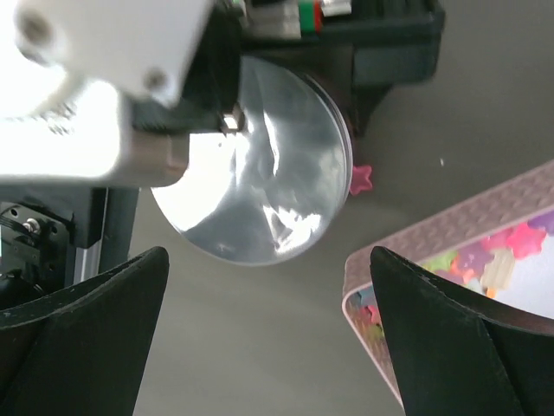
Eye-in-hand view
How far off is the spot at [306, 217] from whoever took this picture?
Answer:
5.2 inches.
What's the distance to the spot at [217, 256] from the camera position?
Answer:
It's roughly 5.7 inches from the lens.
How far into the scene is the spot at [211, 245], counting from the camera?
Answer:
Depth: 5.7 inches.
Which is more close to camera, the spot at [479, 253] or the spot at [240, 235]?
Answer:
The spot at [240, 235].
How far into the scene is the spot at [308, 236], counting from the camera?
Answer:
Maybe 5.3 inches.
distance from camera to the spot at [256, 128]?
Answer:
Roughly 5.0 inches from the viewpoint.
